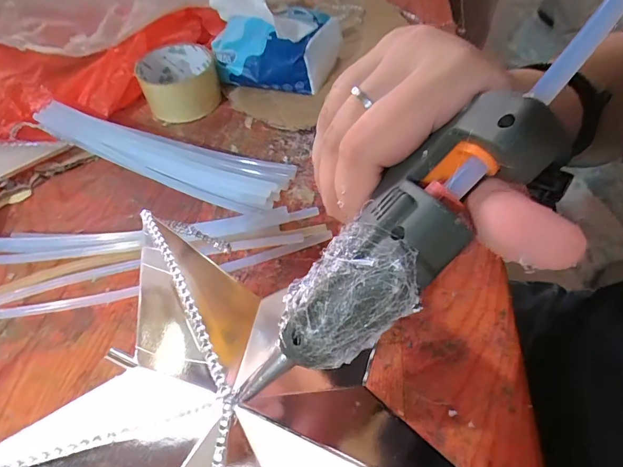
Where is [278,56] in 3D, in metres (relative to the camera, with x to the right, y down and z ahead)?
(-0.033, -0.180, 0.402)

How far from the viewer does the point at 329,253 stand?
0.447 ft

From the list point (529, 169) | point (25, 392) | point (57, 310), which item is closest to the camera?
point (529, 169)

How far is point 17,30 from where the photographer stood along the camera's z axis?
0.432m

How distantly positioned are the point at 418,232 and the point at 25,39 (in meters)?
0.502

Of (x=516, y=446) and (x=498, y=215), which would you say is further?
(x=516, y=446)

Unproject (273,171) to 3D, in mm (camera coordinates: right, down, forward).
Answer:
(-34, -56, 356)

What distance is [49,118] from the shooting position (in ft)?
1.307

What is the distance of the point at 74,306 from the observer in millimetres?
299

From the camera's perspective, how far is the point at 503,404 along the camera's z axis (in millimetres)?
241

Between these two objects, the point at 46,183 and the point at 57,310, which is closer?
the point at 57,310

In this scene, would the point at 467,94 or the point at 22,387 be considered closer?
the point at 467,94

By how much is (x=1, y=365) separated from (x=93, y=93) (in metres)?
0.282

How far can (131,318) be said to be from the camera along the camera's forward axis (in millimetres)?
293

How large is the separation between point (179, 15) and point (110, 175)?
0.747 ft

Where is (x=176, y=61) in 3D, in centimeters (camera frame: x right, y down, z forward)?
(-15.2, -19.4, 44.7)

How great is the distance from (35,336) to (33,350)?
0.034 ft

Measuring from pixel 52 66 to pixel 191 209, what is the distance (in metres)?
0.235

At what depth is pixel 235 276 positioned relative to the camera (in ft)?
1.013

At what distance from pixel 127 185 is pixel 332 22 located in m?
0.266

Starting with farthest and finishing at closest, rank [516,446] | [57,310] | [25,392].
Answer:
1. [57,310]
2. [25,392]
3. [516,446]

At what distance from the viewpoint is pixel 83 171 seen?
391 mm

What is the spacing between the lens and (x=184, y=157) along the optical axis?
14.28 inches
